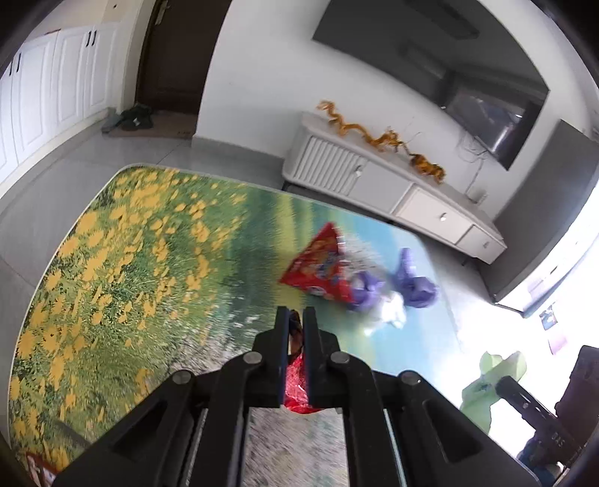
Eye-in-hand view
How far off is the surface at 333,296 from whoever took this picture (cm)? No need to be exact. Maybe 23 centimeters.
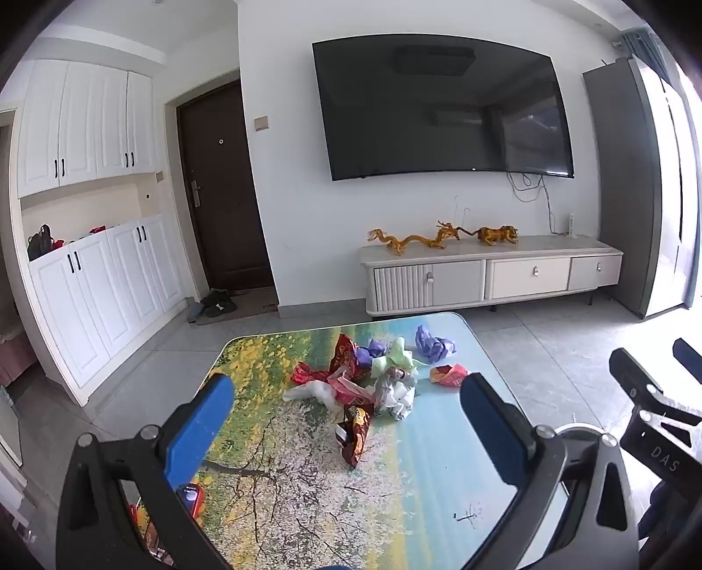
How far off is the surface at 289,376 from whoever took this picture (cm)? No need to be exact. Maybe 49 centimeters.
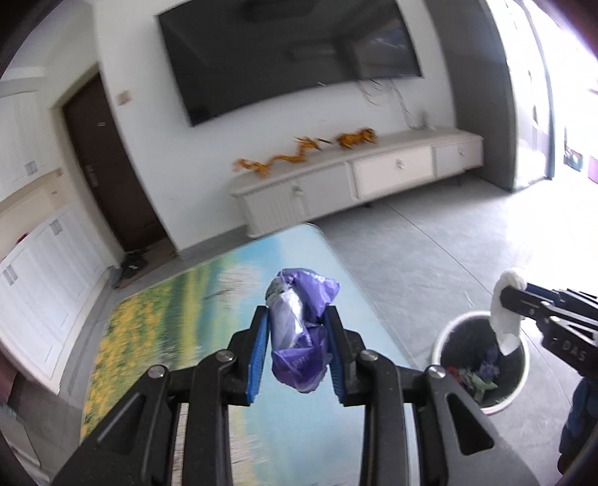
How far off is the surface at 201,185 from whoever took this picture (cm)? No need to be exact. Maybe 132 centimeters.
